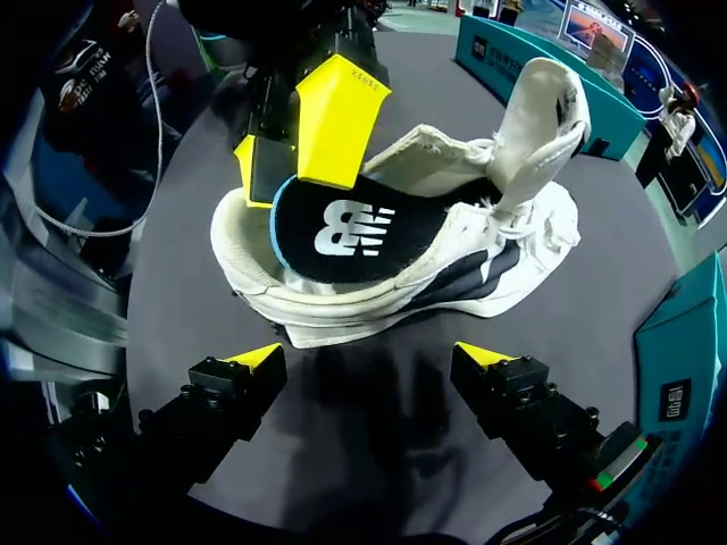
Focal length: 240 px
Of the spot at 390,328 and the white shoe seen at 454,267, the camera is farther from the spot at 390,328.
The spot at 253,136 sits 88 mm from the camera.
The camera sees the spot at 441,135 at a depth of 106 mm.
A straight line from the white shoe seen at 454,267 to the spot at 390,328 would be 88 mm long.
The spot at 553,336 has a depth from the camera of 164 mm.
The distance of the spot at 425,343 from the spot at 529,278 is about 94 mm.
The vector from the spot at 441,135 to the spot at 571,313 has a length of 210 mm.
